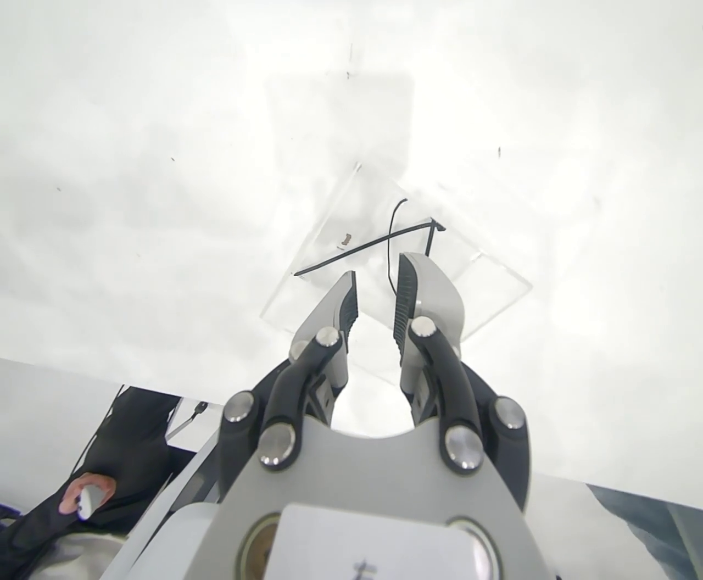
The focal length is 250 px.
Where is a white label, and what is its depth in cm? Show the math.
Position in the image: (318, 542)
Edges: (274, 541), (474, 541)
Size in the image = 474 - 274 = 200 px
Actual size: about 3.7 cm
Distance = focal length * actual size / size in the image = 250 * 3.7 / 200 = 4.6 cm
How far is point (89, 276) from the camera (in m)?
0.17
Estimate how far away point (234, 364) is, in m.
0.21
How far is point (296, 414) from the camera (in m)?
0.06
